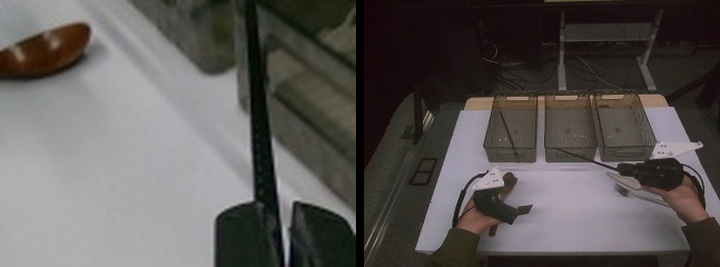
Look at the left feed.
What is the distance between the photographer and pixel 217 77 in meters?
0.360

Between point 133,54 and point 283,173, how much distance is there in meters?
0.151

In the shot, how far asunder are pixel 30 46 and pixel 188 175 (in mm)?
152

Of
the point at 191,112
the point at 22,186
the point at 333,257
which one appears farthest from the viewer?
the point at 191,112

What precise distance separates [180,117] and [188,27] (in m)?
0.059

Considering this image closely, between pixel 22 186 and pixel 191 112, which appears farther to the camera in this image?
pixel 191 112

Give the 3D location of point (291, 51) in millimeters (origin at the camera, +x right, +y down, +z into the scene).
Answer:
(51, -36, 260)

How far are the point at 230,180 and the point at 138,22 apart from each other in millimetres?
177

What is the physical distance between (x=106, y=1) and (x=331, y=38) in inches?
7.24

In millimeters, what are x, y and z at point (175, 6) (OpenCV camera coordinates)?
(-1, -76, 364)

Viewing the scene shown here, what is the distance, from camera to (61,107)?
35.8 centimetres

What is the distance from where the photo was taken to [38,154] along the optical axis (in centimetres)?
32.6

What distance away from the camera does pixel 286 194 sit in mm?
277

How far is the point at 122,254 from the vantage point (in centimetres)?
26.2

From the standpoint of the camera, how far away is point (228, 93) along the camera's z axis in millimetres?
345

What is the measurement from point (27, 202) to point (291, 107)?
0.141 metres

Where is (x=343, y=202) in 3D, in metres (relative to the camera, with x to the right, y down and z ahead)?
(0.079, 0.033, 0.267)

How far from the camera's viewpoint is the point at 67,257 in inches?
10.46

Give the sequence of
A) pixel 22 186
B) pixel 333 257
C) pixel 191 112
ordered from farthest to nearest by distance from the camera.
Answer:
pixel 191 112 > pixel 22 186 > pixel 333 257

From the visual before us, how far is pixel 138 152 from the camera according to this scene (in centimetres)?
31.6

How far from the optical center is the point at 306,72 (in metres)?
0.270
